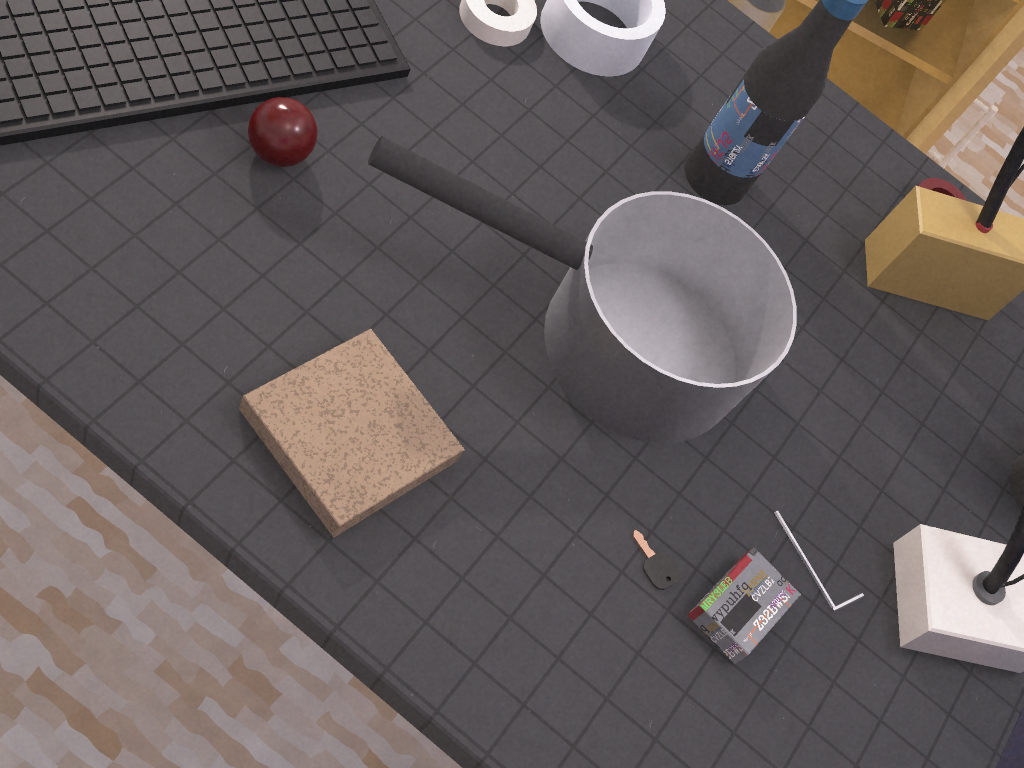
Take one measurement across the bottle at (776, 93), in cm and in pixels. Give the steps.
Actual span ≈ 5.8 cm
Endpoints: (746, 72), (806, 114)
Span in the image = √((806 - 746)² + (114 - 72)²) = 73 px
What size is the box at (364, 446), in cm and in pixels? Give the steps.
Actual span ≈ 11.6 cm
Endpoints: (303, 364), (400, 495)
Span in the image = √((400 - 303)² + (495 - 364)²) = 163 px
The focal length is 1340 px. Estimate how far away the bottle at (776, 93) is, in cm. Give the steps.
Distance = focal length × actual span / span in the image = 1340 × 5.8 / 73 = 106.5 cm
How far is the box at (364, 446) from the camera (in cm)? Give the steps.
Distance = focal length × actual span / span in the image = 1340 × 11.6 / 163 = 95.4 cm
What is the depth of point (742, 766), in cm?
91.6
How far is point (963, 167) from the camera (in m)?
2.461
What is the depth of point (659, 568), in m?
0.968
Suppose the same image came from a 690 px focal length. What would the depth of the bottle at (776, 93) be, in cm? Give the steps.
Distance = focal length × actual span / span in the image = 690 × 5.8 / 73 = 54.8 cm
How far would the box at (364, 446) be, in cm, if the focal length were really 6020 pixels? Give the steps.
Distance = focal length × actual span / span in the image = 6020 × 11.6 / 163 = 428.4 cm
